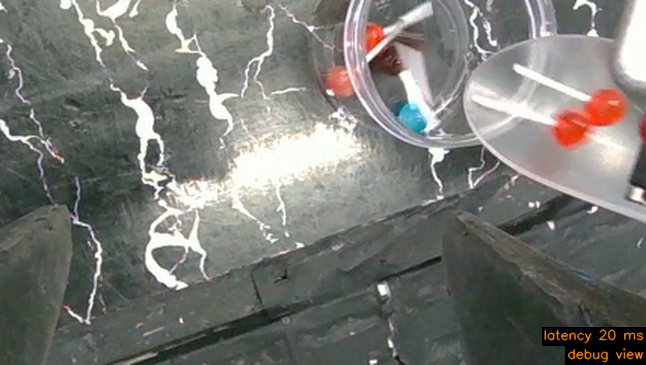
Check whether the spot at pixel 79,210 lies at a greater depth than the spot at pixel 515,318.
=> Yes
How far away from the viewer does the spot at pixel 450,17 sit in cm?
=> About 31.2 centimeters
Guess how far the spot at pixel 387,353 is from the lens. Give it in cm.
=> About 34.0 centimeters
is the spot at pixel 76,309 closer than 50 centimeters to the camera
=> Yes
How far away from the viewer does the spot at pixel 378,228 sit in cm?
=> About 32.7 centimeters
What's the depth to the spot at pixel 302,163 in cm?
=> About 30.4 centimeters
